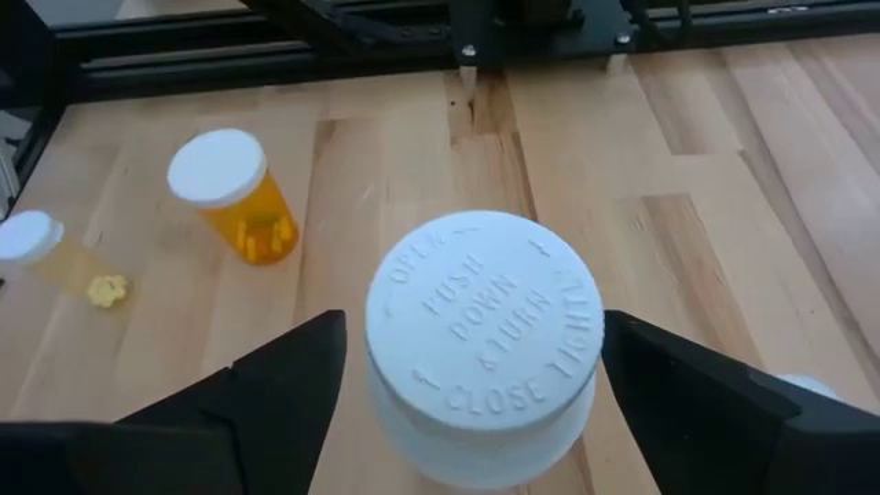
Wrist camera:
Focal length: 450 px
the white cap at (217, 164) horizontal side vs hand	left
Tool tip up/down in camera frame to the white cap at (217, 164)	up
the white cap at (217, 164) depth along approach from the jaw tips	11 centimetres
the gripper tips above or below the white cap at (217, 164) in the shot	below
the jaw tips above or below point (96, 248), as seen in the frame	below
